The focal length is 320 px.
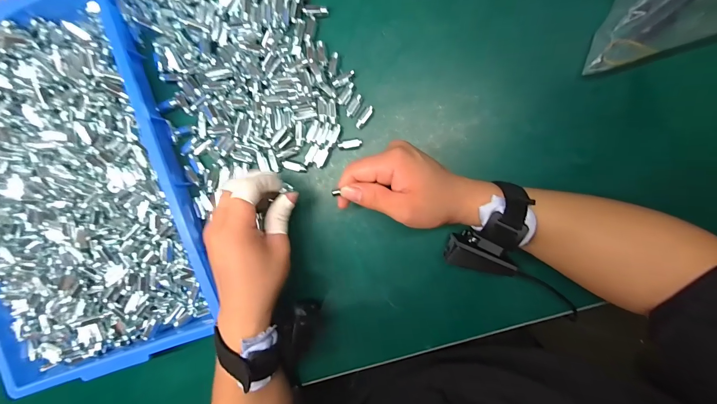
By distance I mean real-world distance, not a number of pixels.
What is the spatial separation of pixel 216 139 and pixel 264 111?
0.068 m

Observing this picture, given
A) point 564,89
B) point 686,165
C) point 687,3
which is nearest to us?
point 687,3

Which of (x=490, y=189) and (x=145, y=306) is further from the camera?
(x=145, y=306)

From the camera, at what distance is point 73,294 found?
0.364 m

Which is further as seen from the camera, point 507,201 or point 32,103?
point 32,103

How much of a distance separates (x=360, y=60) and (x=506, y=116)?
17.6cm

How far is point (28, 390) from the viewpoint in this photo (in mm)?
387

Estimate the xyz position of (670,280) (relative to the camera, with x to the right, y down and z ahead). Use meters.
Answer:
(0.273, 0.069, 0.277)

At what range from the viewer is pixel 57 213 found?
1.165 ft

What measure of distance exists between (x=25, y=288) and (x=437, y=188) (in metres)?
0.482

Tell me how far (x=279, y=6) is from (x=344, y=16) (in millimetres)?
75

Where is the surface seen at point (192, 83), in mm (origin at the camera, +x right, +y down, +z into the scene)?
(-194, -139, 371)

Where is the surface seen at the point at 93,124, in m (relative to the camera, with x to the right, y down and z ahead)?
(-0.305, -0.090, 0.365)

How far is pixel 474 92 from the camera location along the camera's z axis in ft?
1.159

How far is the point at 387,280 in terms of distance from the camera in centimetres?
37.1

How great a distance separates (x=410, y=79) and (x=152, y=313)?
0.407 metres

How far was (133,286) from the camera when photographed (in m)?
0.364

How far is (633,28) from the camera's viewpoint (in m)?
0.291

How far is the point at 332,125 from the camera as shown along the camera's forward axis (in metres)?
0.362

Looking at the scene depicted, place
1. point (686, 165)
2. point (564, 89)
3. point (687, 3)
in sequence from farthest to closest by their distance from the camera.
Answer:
point (686, 165) → point (564, 89) → point (687, 3)

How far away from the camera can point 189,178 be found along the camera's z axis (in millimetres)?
379

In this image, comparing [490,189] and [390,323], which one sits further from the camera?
[390,323]

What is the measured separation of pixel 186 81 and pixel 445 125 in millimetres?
306
